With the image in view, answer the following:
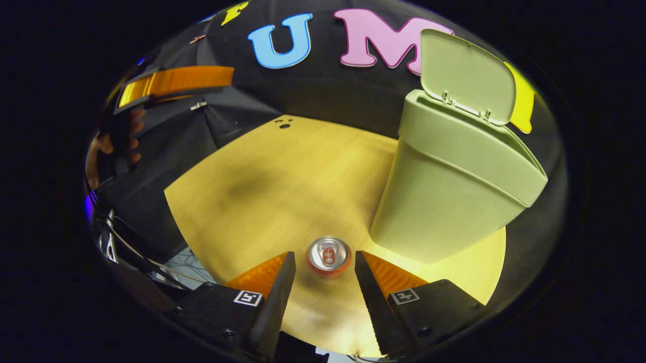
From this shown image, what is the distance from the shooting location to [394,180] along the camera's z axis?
0.18 metres

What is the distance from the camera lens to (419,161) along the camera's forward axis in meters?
0.13

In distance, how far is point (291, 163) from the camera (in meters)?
0.48

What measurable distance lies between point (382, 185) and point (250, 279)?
36.3 cm

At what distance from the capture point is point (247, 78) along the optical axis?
58.4cm

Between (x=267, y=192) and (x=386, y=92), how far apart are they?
491 millimetres

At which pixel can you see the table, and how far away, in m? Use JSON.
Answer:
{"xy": [282, 187], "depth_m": 0.398}

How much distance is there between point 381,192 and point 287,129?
0.51 m

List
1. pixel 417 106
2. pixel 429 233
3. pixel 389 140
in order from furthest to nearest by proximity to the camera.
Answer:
1. pixel 389 140
2. pixel 429 233
3. pixel 417 106

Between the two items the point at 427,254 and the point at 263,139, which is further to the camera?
the point at 263,139

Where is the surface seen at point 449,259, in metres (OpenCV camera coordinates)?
(0.252, 0.165, 0.218)

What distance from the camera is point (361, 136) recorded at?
57.9 centimetres

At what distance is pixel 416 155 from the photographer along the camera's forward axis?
0.13 meters

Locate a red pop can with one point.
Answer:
(329, 255)

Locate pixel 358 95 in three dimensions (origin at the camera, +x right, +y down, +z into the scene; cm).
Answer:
(12.2, -35.8, 47.4)

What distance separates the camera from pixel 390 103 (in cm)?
43.2

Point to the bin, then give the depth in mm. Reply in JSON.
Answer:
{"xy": [443, 191], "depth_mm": 132}

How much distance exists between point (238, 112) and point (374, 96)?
754mm

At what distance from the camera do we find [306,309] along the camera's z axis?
188mm

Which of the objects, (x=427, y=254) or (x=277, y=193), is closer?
(x=427, y=254)
